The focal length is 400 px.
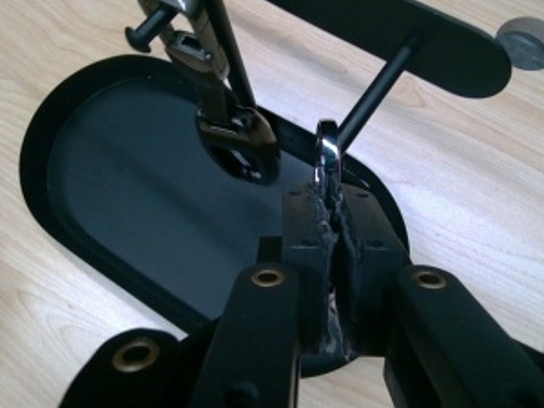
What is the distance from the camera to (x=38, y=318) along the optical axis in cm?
29.5

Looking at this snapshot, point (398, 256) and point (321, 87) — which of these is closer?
point (398, 256)

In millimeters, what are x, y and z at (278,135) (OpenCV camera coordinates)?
(5, -52, 296)

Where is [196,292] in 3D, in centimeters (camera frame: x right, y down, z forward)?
(-5.3, 6.3, 28.3)

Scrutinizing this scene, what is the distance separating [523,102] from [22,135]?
402mm

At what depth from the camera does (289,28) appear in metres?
0.33

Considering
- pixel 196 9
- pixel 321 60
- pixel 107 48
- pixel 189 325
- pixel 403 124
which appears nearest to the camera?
pixel 196 9

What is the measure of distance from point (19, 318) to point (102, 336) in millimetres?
67

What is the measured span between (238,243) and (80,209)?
0.13 metres

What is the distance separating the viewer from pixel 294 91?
314 millimetres

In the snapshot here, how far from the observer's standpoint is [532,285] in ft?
0.84

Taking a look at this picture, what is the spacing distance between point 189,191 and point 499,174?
22.9cm

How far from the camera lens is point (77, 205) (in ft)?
1.03

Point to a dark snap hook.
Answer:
[211, 95]

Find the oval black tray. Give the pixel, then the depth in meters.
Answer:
(80, 231), 0.307 meters

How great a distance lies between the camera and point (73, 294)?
296 millimetres

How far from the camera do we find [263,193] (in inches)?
11.56

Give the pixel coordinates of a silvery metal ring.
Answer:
[327,153]

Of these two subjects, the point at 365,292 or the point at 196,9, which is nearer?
the point at 365,292

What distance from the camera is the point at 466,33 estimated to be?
0.09 metres
